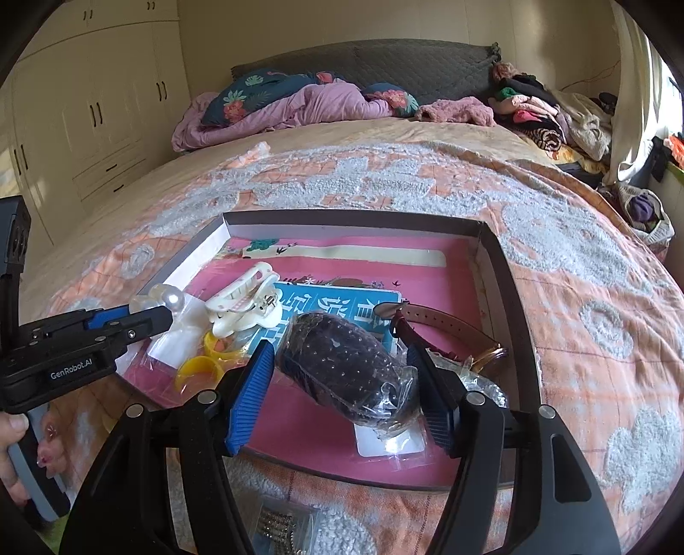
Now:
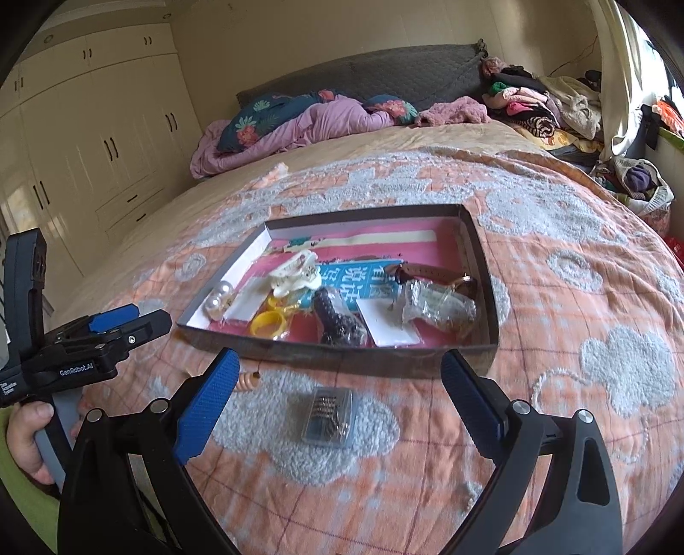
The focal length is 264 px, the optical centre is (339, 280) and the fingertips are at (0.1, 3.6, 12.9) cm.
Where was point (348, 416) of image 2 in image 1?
[306, 540]
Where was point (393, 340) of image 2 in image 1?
[386, 445]
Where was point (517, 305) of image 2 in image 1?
[550, 384]
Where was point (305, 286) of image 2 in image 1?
[257, 323]
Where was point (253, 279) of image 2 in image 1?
[194, 301]
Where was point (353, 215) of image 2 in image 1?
[337, 216]
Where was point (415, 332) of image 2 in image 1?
[415, 434]
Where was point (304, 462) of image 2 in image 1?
out of view
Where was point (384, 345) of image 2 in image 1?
[372, 454]
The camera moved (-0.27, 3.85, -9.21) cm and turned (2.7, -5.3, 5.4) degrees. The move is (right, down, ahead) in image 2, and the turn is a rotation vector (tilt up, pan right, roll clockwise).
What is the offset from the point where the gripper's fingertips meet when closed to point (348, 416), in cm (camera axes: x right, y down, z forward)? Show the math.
Match in image 1: (306, 540)
Lens distortion: too large to triangulate
Estimated depth ~ 16.3 cm
Right of the camera ~ 0.6 cm
Down from the camera ~ 9.3 cm
Offset = (right, down, depth) - fingertips = (0.6, 9.3, 16.3) - (0.1, 3.6, 12.9) = (0.5, 5.7, 3.4) cm
If I closed now, would that point be between the fingertips? no
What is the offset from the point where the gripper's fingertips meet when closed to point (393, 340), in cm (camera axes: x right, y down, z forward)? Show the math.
Match in image 1: (386, 445)
Lens distortion: too large to triangulate
Estimated depth ~ 19.5 cm
Right of the camera ~ 4.1 cm
Down from the camera ~ 4.6 cm
Offset = (right, down, depth) - fingertips = (4.1, 4.6, 19.5) - (0.1, 3.6, 12.9) = (4.0, 1.0, 6.6) cm
If I closed now, would that point be between the fingertips? no
